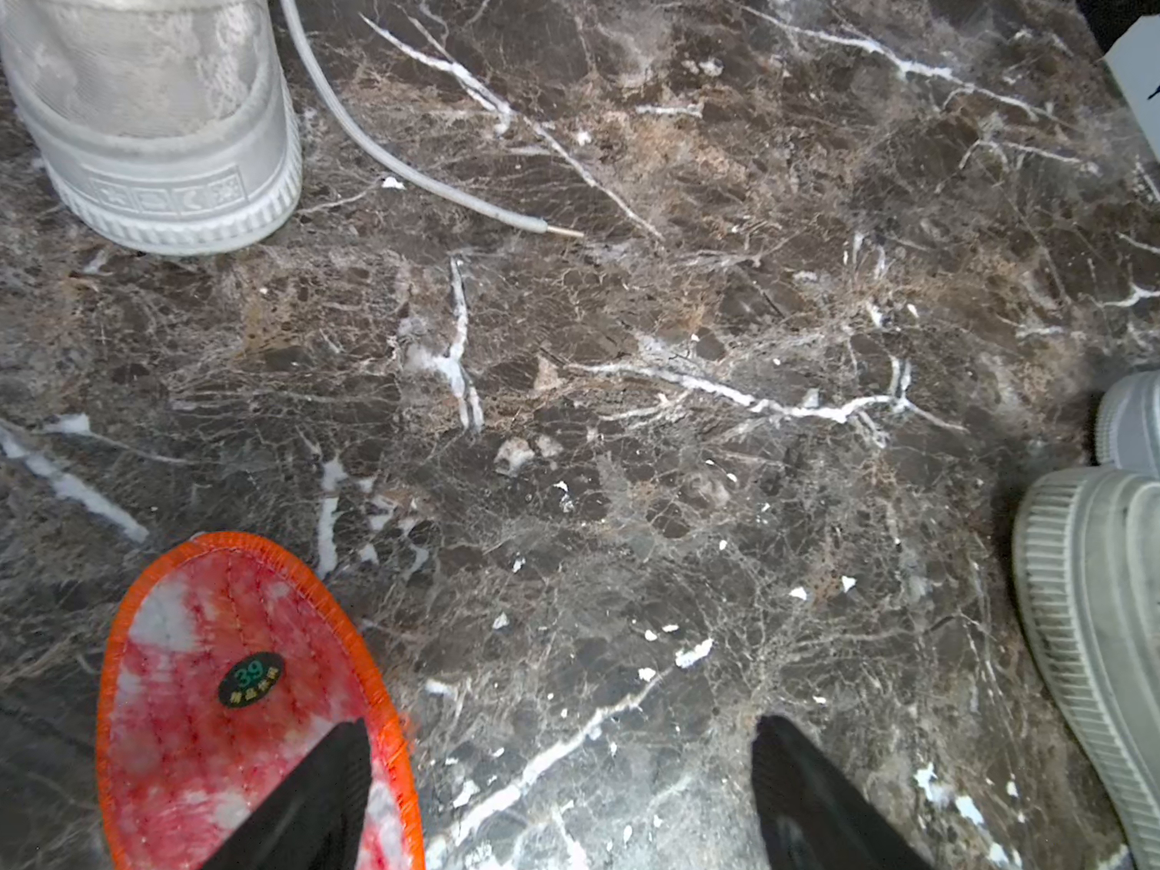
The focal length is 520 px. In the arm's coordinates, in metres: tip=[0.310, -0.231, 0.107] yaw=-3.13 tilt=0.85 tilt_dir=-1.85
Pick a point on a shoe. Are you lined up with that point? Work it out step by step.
Shoe: at (1131, 601)
Going straight down, the gripper lands at: (470, 694)
Offset right in the image: about 0.278 m
Offset up in the image: about 0.029 m
Image right, in the arm's axes = (cos(yaw), sin(yaw)) = (cos(-3.13), sin(-3.13)) = (-1.000, -0.012)
Image up, in the arm's axes = (-sin(yaw), cos(yaw)) = (0.012, -1.000)
Move = offset right * image right + offset up * image up = 0.278 * (-1.000, -0.012) + 0.029 * (0.012, -1.000) = (-0.278, -0.032) m
Target = tip + move = (0.310, -0.231) + (-0.278, -0.032) = (0.032, -0.263) m
Distance to move = sqrt((-0.278)^2 + (-0.032)^2) = 0.280 m
Lined up (within 0.02 m)? 0.280 >= 0.02, so no
